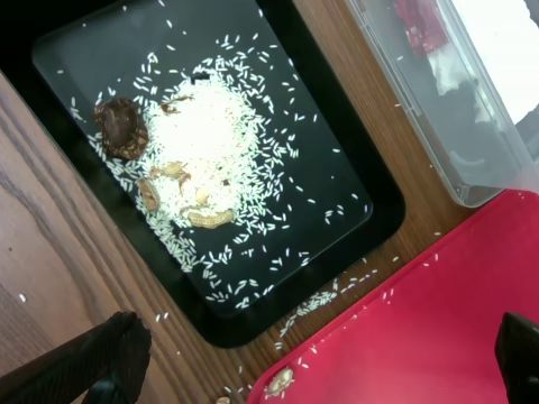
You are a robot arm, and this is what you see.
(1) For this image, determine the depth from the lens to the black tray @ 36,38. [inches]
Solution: I'd estimate 9.9 inches.
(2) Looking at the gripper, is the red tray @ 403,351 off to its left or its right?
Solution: Going by the photo, right.
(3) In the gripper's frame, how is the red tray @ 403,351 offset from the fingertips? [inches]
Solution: You'd move 3.1 inches right, 8.2 inches down and 7.0 inches forward.
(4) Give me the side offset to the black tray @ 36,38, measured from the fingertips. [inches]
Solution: I'd say 7.8 inches left.
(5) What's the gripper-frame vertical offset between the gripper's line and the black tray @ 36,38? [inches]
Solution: Estimate: 2.5 inches up.
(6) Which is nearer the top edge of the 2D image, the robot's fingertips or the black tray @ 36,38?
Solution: The black tray @ 36,38 is closer to the top edge than the robot's fingertips.
